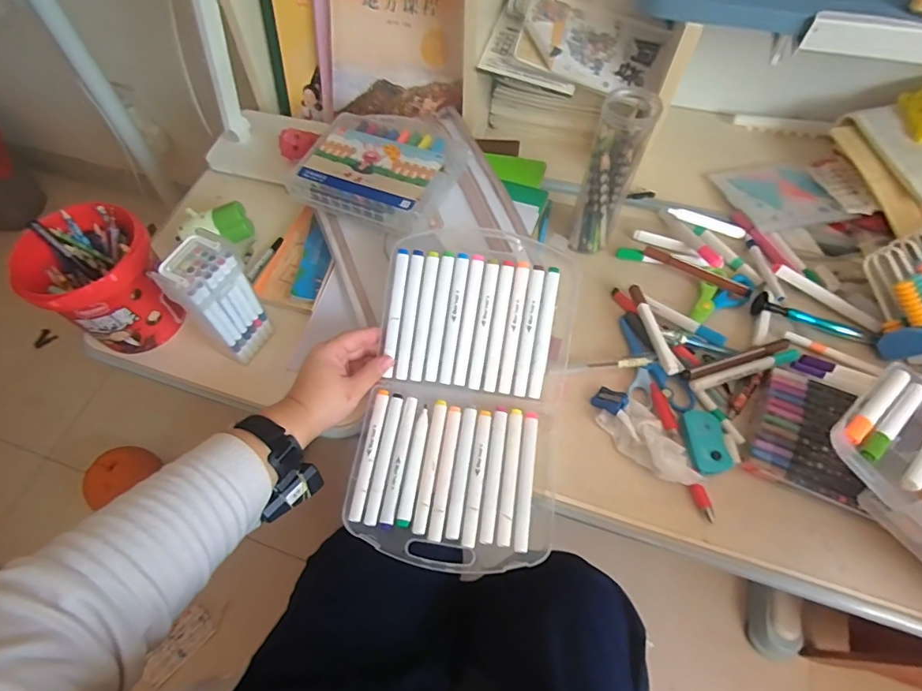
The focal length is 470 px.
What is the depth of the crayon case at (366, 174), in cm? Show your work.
Opposite edges: (293, 171), (462, 171)
True size across the line of sight ≈ 20.7 cm
Size in the image = 462 − 293 = 169 px
Distance = focal length × true size / size in the image = 470 × 20.7 / 169 = 57.6 cm
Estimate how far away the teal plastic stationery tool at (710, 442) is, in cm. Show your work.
Opposite edges: (693, 408), (716, 475)
True size across the line of sight ≈ 6.9 cm
Size in the image = √((716 − 693)² + (475 − 408)²) = 71 px
Distance = focal length × true size / size in the image = 470 × 6.9 / 71 = 45.7 cm
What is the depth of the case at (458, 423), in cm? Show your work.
Opposite edges: (477, 230), (442, 572)
True size across the line of sight ≈ 35.6 cm
Size in the image = √((477 − 442)² + (572 − 230)²) = 344 px
Distance = focal length × true size / size in the image = 470 × 35.6 / 344 = 48.6 cm
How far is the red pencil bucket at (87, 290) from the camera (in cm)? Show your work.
Opposite edges: (21, 233), (182, 323)
True size across the line of sight ≈ 21.3 cm
Size in the image = √((182 − 21)² + (323 − 233)²) = 184 px
Distance = focal length × true size / size in the image = 470 × 21.3 / 184 = 54.4 cm
